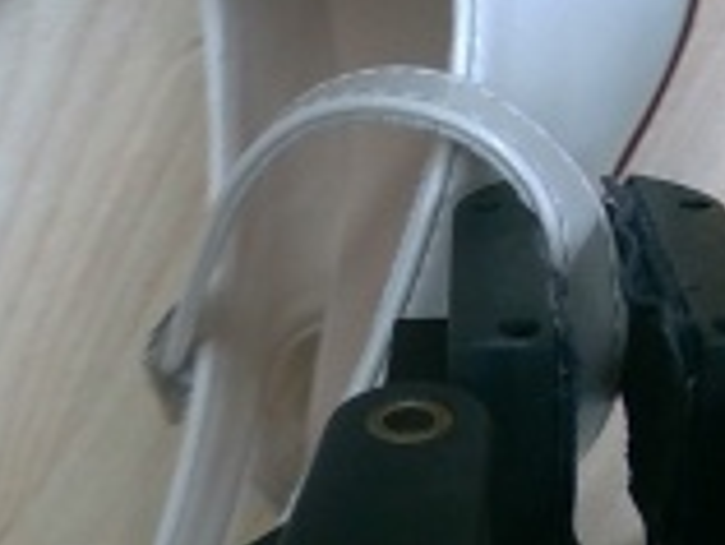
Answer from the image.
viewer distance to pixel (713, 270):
3.7 inches
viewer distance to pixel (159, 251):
7.1 inches
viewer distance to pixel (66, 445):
7.1 inches
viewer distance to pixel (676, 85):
7.1 inches
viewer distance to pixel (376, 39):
7.0 inches
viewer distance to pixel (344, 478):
2.9 inches
